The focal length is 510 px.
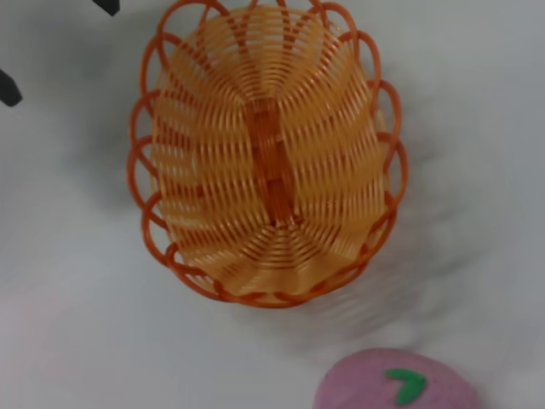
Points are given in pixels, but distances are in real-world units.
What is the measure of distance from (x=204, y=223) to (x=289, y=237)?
4.1cm

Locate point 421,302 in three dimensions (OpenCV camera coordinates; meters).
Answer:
(0.066, 0.044, 0.237)

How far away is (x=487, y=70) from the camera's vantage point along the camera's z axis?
280 mm

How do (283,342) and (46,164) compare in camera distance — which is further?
(46,164)

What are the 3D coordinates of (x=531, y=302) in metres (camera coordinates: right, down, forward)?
(0.112, 0.043, 0.230)

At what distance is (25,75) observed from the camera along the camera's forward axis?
0.332 meters

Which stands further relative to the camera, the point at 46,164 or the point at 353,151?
the point at 46,164

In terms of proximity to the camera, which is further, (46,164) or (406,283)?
(46,164)

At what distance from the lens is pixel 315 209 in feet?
0.839

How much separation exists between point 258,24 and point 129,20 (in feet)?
0.339

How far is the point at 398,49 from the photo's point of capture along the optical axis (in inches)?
11.59

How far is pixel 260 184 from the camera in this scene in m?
0.266

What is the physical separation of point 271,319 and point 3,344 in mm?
136

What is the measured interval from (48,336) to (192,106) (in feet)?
0.453

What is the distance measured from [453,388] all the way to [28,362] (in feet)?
0.650

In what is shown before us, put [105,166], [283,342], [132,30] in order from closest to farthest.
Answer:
[283,342] → [105,166] → [132,30]

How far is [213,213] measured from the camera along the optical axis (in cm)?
25.7

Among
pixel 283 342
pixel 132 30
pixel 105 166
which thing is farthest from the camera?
pixel 132 30

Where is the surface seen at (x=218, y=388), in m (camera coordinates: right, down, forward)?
(-0.027, 0.083, 0.236)

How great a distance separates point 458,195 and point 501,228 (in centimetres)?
2.5

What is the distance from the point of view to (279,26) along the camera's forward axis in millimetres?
282

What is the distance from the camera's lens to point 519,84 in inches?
10.76

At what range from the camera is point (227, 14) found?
280 mm
